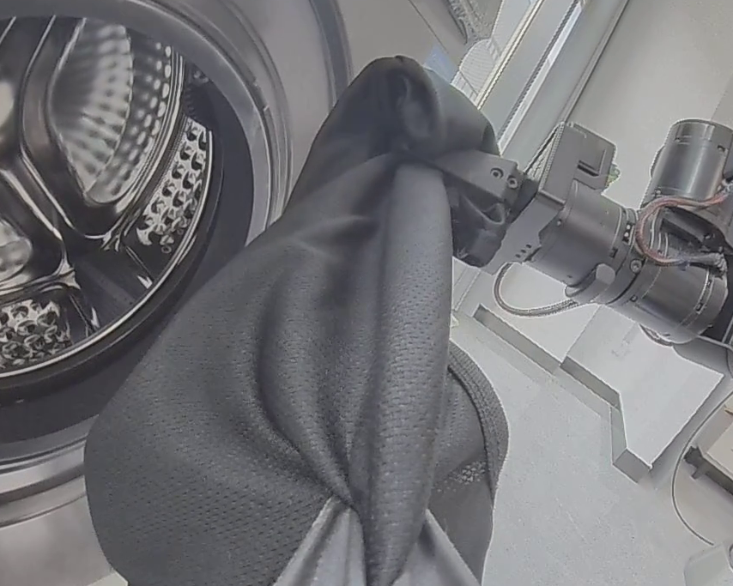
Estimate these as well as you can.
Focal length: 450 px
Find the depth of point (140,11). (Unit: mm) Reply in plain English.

Looking through the camera, point (140,11) is about 171 mm away.

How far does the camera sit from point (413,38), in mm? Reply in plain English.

Point (413,38) has a depth from the camera of 330 mm.

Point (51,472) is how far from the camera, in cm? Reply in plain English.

Point (51,472) appears at a camera distance of 30.0 cm.

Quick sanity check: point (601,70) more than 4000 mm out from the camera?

nope

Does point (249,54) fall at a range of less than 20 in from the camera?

yep

